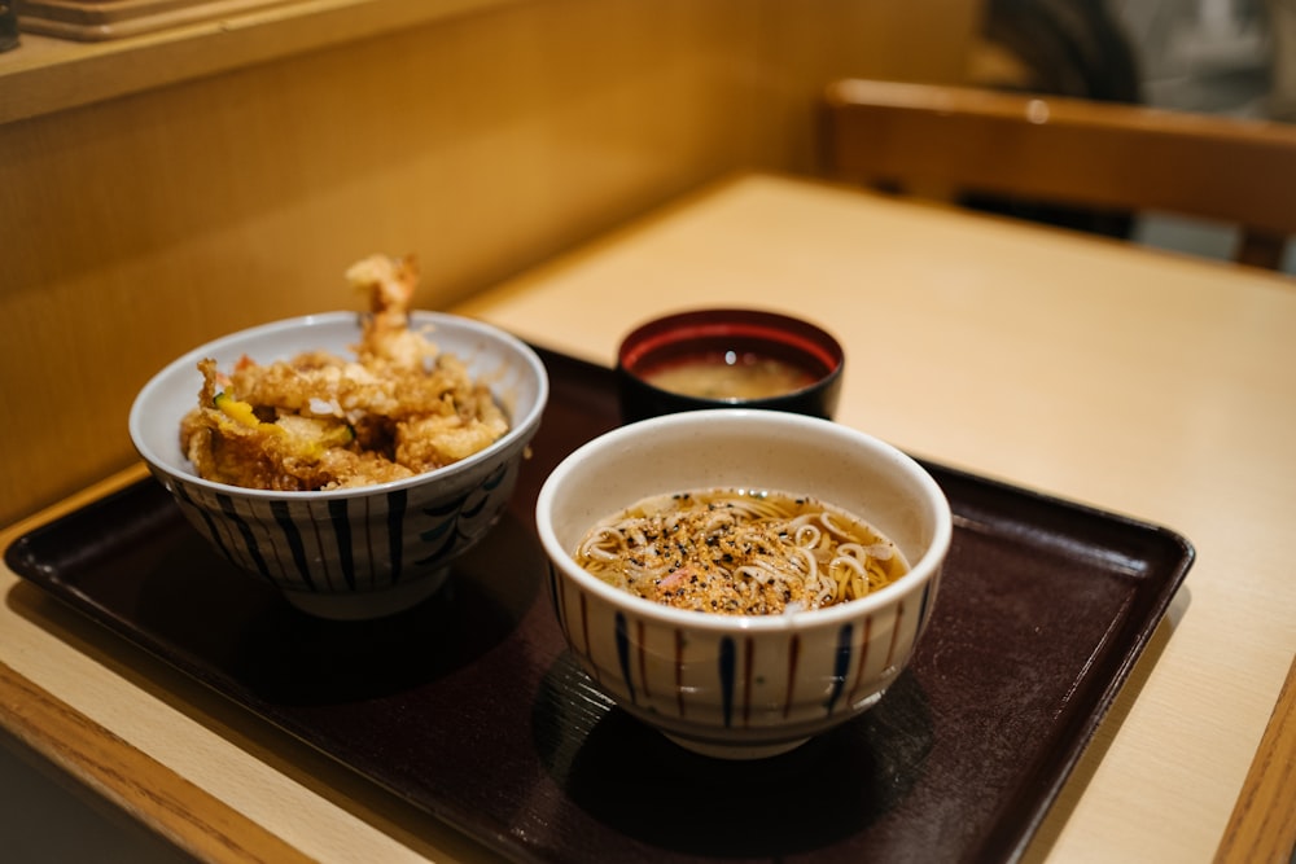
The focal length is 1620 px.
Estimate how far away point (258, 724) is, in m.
0.592
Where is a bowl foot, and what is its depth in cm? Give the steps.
Location: (368, 600)
Edges: (288, 601), (439, 588)
Size in pixels = sqrt((439 - 288)^2 + (601 - 588)^2) = 152 px
Actual size: about 6.0 cm
Distance = focal length * actual size / size in pixels = 1620 * 6.0 / 152 = 63.9 cm
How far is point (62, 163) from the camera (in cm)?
68.3
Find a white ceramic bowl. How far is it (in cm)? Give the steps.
Location: (749, 650)
Edges: (551, 573), (936, 588)
Size in pixels = sqrt((936 - 551)^2 + (588 - 573)^2) = 385 px
Actual size: about 12.6 cm
Distance = focal length * actual size / size in pixels = 1620 * 12.6 / 385 = 53.0 cm
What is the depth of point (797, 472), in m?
0.615
